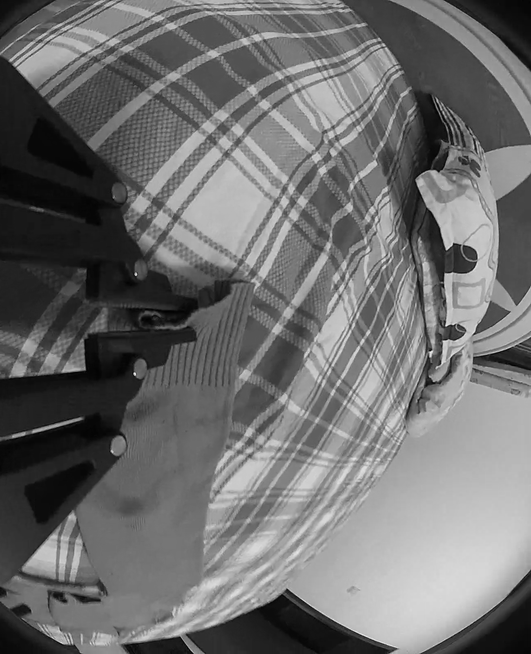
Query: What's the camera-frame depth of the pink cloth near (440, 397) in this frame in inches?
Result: 25.0 inches.
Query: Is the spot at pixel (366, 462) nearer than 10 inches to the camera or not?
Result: No.
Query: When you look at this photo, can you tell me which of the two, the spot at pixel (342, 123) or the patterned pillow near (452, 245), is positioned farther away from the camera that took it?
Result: The patterned pillow near (452, 245).
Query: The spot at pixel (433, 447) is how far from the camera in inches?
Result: 47.5 inches.
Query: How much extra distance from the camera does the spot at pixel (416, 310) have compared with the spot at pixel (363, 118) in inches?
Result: 9.3 inches.
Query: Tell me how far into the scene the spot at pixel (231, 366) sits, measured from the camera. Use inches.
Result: 5.8 inches.
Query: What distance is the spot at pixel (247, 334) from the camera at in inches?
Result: 6.2 inches.
